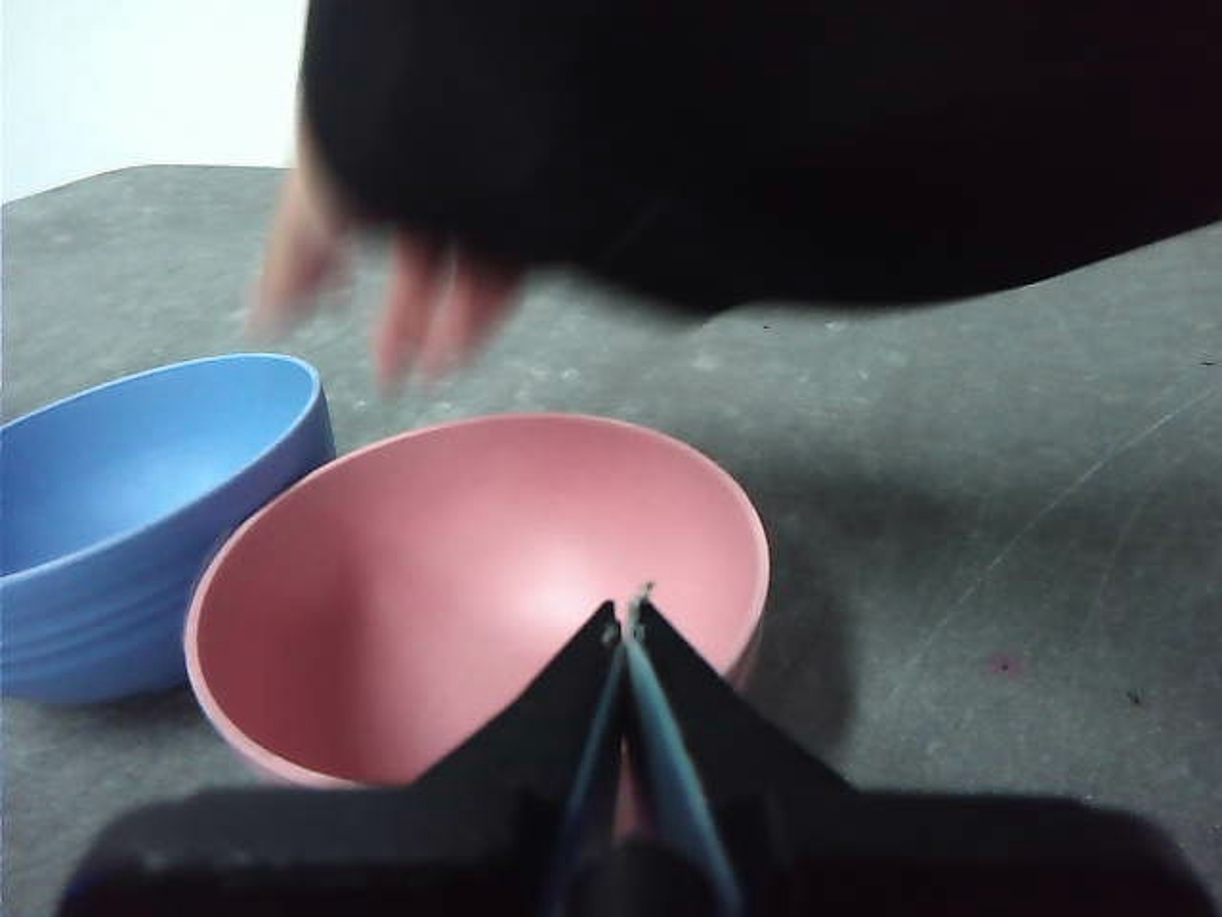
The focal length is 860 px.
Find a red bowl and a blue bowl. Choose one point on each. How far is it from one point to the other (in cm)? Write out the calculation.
Red bowl: at (388, 602), depth ~ 28.1 cm
Blue bowl: at (128, 478), depth ~ 34.2 cm
Gap across the image ~ 12.5 cm
Depth gap = 34.2 - 28.1 = 6.1 cm
Total distance = sqrt(gap across the image**2 + depth gap**2) = sqrt(12.5**2 + 6.1**2) = 13.9 cm
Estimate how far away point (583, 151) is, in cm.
17.0
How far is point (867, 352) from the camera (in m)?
0.472
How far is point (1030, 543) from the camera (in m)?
0.331
